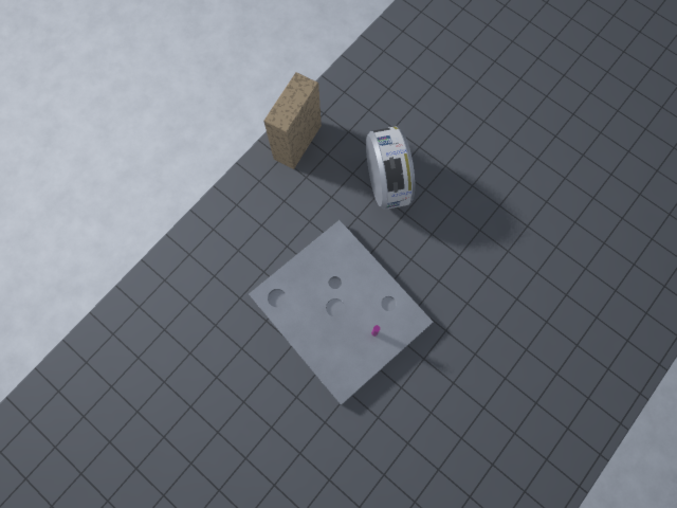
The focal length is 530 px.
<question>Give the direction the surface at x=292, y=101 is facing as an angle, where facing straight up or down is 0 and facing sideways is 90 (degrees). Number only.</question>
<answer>0</answer>
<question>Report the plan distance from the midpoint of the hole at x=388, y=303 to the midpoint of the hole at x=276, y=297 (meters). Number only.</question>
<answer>0.12</answer>
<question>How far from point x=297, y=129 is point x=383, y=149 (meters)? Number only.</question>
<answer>0.10</answer>
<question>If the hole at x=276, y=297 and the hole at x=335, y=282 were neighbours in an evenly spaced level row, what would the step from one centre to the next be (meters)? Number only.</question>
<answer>0.06</answer>
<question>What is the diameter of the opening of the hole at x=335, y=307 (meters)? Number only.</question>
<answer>0.02</answer>
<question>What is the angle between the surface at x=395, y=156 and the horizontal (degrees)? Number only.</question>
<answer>9</answer>
